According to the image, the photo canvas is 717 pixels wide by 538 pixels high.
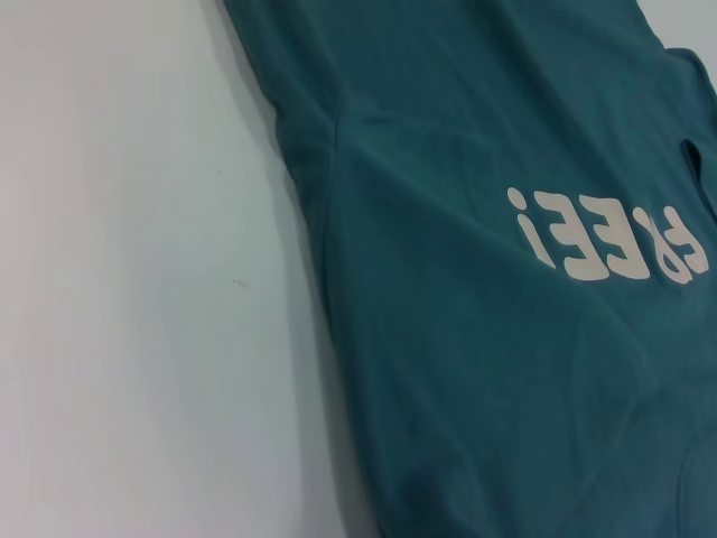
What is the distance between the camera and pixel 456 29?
40.1cm

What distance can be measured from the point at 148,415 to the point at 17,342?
1.52 inches

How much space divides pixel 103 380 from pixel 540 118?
0.302 meters

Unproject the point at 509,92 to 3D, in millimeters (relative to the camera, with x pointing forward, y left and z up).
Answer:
(395, -91, 104)

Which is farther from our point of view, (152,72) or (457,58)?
(457,58)

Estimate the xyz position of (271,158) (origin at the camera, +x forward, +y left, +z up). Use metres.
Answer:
(0.267, 0.031, 0.045)

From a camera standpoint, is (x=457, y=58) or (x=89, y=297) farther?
(x=457, y=58)

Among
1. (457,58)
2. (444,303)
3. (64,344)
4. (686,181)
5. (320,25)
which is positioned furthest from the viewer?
(686,181)

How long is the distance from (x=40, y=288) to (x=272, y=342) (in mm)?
70

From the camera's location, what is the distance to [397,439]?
214mm

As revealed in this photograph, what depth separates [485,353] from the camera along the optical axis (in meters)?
0.250

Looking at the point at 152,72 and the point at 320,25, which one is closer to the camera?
the point at 152,72

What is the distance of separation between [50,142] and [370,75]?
16.0 cm

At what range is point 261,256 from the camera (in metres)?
0.238

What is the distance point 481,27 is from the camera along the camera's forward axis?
417 mm

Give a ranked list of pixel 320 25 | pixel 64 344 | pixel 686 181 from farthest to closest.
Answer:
1. pixel 686 181
2. pixel 320 25
3. pixel 64 344

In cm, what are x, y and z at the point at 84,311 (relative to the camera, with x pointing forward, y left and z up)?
(19.3, 7.5, -1.1)

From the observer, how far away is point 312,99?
287 mm

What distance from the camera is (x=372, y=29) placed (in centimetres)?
35.1

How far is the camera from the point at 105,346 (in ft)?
0.626

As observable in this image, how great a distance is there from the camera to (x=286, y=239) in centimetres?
24.9

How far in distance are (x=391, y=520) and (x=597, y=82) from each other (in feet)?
1.235

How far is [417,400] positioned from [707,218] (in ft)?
1.073
